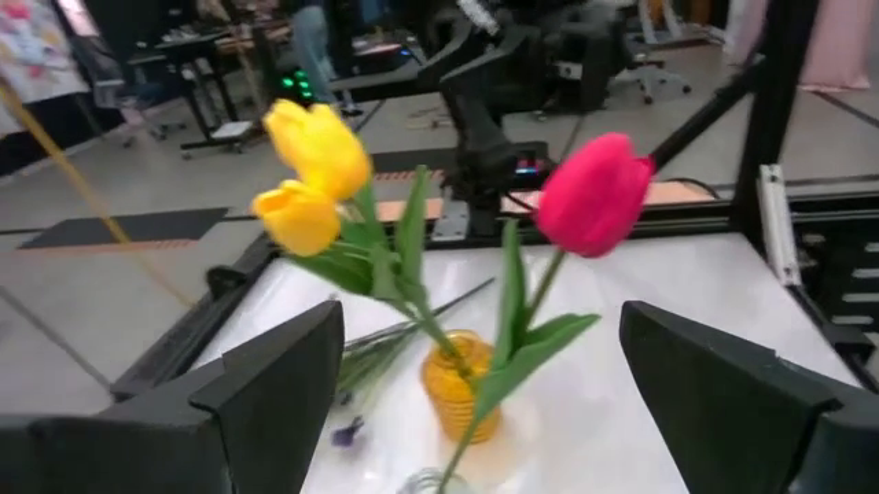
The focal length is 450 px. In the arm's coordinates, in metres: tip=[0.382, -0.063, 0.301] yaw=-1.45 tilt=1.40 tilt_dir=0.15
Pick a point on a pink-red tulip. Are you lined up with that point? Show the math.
Pink-red tulip: at (594, 192)
Spot straight below the gripper: below the image
Offset right in the image ≈ 0.042 m
Offset up in the image ≈ 0.056 m
Image right, in the arm's axes = (cos(yaw), sin(yaw)) = (cos(-1.45), sin(-1.45)) = (0.121, -0.993)
Image up, in the arm's axes = (-sin(yaw), cos(yaw)) = (0.993, 0.121)
Move = offset right × image right + offset up × image up = 0.042 × (0.121, -0.993) + 0.056 × (0.993, 0.121) = (0.061, -0.035) m
Target = tip + move = (0.382, -0.063) + (0.061, -0.035) = (0.443, -0.098) m
Length of the move = √(0.061² + (-0.035)²) = 0.070 m
Lined up (within 0.02 m)? 0.070 ≥ 0.02, so no
